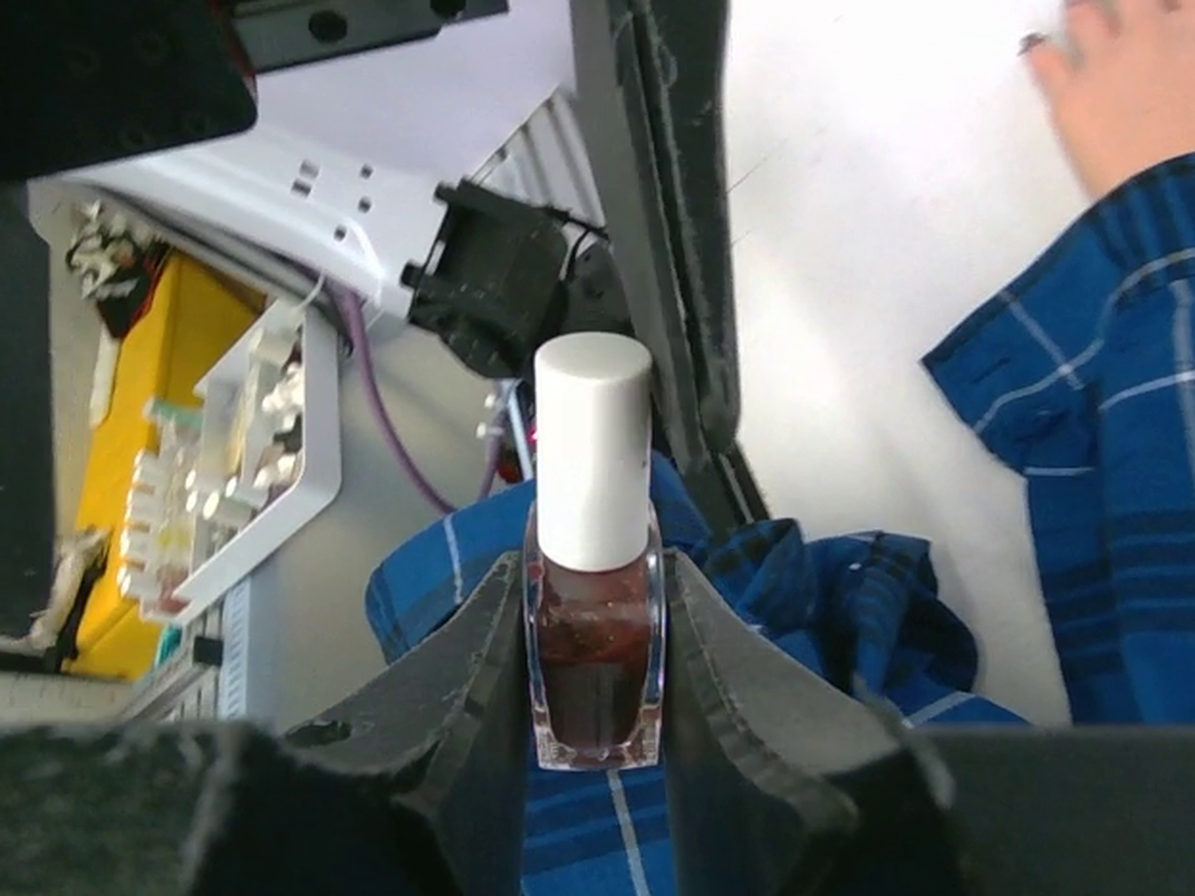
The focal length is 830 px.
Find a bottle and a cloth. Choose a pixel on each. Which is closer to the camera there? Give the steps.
Bottle: pixel (593, 565), depth: about 11.7 cm
Cloth: pixel (1153, 373), depth: about 27.0 cm
Depths: 11.7 < 27.0
Closer: bottle
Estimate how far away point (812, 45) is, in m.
0.514
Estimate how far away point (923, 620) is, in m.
0.305
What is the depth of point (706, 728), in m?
0.080
